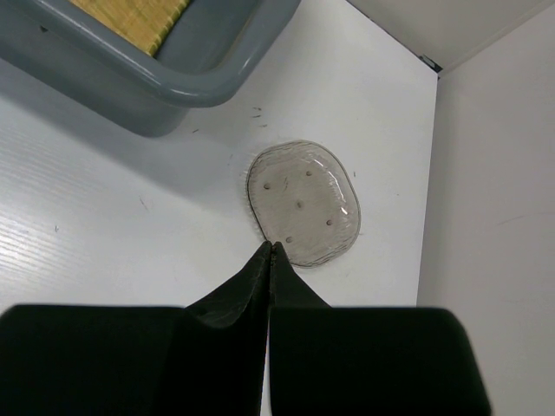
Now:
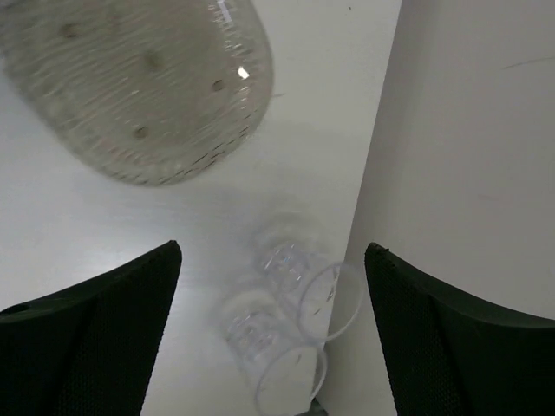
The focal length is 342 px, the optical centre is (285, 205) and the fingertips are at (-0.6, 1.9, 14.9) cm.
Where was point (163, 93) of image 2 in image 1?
[302, 221]
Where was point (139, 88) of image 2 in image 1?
[291, 216]
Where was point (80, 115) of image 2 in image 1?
[263, 224]
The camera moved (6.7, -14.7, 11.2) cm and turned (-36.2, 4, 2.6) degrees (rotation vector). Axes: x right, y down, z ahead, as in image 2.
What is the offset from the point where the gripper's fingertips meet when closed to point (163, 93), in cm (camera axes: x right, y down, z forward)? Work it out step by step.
Same point in image 1: (302, 221)
Lens distortion: small
With the camera's turn undone = (302, 221) rotated by (36.2, -4, -2.6) degrees = (273, -22)
Parallax in y = -22 - 93 = -115 px
Pixels from centre = -22 - 205 = -227 px
Depth = (focal length × move down - pixels from centre × move ahead) / parallax = (342 × (-14.7) - (-227) × 11.2) / (-115) = (-5027.4 - (-2542.4)) / (-115) = -2485 / (-115) = 21.6 cm
Right of the camera = (x - centre x) × depth / focal length = (163 - 285) × 21.6 / 342 = -7.7 cm
Down from the camera = (y - centre y) × depth / focal length = (93 - 205) × 21.6 / 342 = -7.1 cm
Offset = (right, down, depth) - fingertips = (-7.7, -7.1, 21.6) - (-0.6, 1.9, 14.9) = (-7.1, -9.0, 6.7) cm
Between the fingers? no
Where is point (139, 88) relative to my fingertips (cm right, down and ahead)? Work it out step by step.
Same point in image 1: (291, 216)
Lens distortion: small
With the camera's turn undone = (291, 216) rotated by (36.2, -4, -2.6) degrees = (260, -29)
Parallax in x = 260 - 139 = 121 px
Pixels from centre = 260 - 285 = -25 px
Depth = (focal length × move right - pixels from centre × move ahead) / parallax = (342 × 6.7 - (-25) × 11.2) / 121 = (2291.4 - (-280)) / 121 = 2571.4 / 121 = 21.3 cm
Right of the camera = (x - centre x) × depth / focal length = (139 - 285) × 21.3 / 342 = -9.1 cm
Down from the camera = (y - centre y) × depth / focal length = (88 - 205) × 21.3 / 342 = -7.3 cm
Offset = (right, down, depth) - fingertips = (-9.1, -7.3, 21.3) - (-0.6, 1.9, 14.9) = (-8.5, -9.2, 6.4) cm
Between the fingers? no
